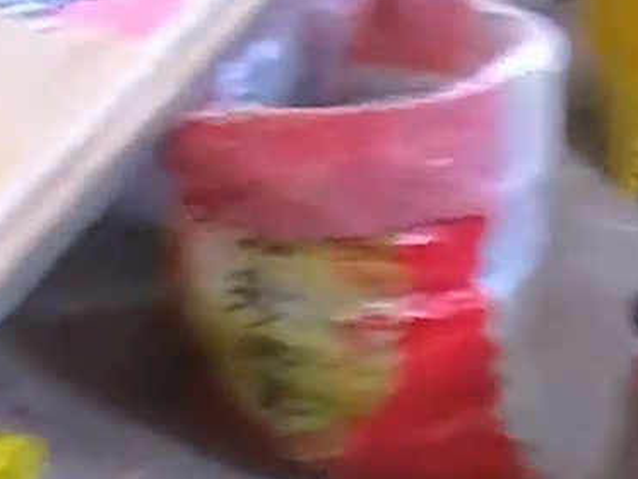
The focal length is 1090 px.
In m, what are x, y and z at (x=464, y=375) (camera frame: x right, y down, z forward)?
(0.113, 0.106, 0.849)

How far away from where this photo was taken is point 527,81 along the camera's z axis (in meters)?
0.76

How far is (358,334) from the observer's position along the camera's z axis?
2.689 ft

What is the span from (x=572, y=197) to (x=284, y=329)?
478 millimetres

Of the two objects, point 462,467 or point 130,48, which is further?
point 462,467

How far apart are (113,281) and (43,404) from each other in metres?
0.13

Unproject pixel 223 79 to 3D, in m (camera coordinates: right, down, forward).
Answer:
(-0.077, -0.128, 0.874)

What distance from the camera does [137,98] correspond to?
0.59m

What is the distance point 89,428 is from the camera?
3.319ft

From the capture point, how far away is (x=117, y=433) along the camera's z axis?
1.02 metres

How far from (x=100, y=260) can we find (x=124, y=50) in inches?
15.96

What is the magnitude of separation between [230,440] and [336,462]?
10.5 centimetres

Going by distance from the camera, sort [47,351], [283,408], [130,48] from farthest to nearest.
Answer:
[47,351] → [283,408] → [130,48]

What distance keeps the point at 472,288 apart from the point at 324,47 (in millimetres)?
248

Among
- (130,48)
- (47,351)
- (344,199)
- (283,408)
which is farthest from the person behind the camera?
(47,351)

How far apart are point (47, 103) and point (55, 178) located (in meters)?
0.10

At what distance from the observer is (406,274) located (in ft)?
2.65

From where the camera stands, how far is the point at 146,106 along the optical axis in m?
0.60

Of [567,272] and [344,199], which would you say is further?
[567,272]

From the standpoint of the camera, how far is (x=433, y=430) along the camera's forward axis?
88.8 cm

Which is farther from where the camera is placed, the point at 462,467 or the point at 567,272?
the point at 567,272

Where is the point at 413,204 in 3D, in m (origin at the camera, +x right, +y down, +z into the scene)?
(0.066, -0.025, 0.764)

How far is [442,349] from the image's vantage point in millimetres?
836
